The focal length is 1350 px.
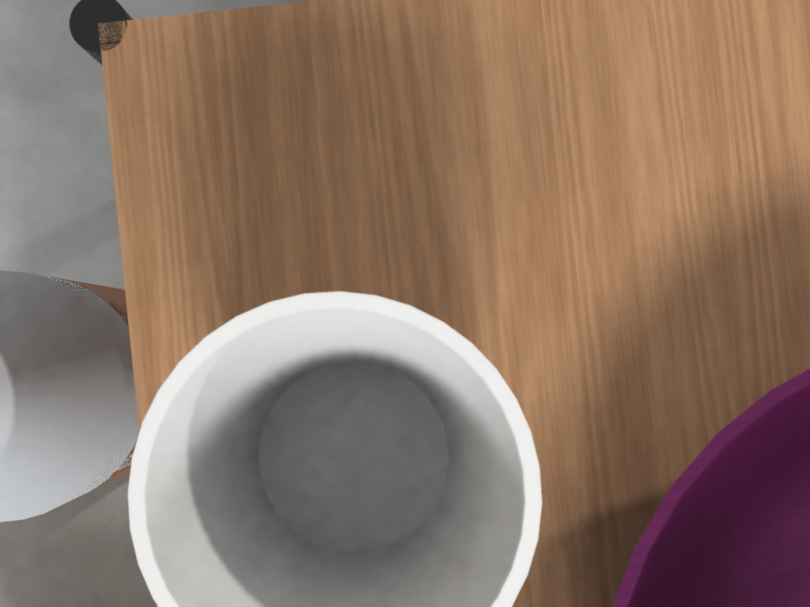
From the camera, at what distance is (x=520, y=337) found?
337 millimetres

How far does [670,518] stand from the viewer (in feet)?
0.98

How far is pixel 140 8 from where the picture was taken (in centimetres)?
59.7

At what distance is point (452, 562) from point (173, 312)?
100 millimetres

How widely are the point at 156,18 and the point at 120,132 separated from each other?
1.18 inches

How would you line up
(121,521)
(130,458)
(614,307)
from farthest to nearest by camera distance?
1. (121,521)
2. (130,458)
3. (614,307)

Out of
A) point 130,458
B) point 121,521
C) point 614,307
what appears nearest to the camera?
point 614,307

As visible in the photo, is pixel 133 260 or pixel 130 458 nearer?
pixel 133 260

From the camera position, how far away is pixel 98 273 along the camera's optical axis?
594 millimetres

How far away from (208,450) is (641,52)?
0.15 m

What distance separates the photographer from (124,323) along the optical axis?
1.445 ft

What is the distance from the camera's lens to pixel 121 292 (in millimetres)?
510

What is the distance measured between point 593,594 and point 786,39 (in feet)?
0.48

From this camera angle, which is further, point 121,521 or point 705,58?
point 121,521

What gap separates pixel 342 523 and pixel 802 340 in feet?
0.41

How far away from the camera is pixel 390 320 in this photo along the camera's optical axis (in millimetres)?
251

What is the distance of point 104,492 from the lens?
1.946 feet

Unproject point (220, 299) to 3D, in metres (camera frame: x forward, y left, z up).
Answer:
(0.337, 0.046, 0.001)

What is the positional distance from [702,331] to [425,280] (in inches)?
2.77

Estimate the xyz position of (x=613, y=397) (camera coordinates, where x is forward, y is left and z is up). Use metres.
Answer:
(0.336, -0.052, -0.024)

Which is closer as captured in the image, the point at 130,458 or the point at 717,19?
the point at 717,19

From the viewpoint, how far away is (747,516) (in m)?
0.32

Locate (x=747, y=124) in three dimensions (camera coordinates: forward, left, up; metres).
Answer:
(0.338, -0.086, 0.045)
